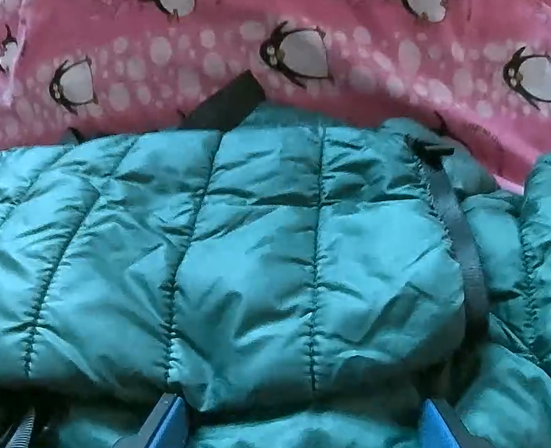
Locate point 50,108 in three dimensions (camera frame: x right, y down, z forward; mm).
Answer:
(-202, -115, 288)

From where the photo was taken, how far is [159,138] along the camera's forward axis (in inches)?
7.36

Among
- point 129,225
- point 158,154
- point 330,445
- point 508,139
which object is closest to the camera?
point 330,445

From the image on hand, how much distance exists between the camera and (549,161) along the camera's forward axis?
0.542 ft

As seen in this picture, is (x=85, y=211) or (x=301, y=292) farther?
(x=85, y=211)

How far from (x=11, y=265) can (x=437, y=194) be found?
0.547 ft

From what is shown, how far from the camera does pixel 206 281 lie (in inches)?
4.74

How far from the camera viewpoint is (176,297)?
119 mm

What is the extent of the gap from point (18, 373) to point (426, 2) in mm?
320

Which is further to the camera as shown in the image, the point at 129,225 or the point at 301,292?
the point at 129,225

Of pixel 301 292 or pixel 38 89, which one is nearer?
pixel 301 292

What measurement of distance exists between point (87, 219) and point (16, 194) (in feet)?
0.20

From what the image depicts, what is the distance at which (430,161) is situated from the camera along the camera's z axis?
15.6cm

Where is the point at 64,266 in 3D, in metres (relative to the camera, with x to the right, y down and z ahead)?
(-0.077, 0.012, 0.121)

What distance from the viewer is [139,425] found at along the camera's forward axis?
0.319ft

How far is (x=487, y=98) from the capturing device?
24.6cm

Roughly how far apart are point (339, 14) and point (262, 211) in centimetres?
19.0

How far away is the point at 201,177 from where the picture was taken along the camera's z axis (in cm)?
16.3

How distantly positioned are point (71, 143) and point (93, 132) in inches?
1.52

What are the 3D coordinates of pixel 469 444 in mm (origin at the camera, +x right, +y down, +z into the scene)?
(49, 53, 73)

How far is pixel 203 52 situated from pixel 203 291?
218 mm

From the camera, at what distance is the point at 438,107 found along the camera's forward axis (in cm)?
24.3

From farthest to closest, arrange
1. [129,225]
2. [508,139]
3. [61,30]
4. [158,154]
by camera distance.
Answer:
[61,30]
[508,139]
[158,154]
[129,225]
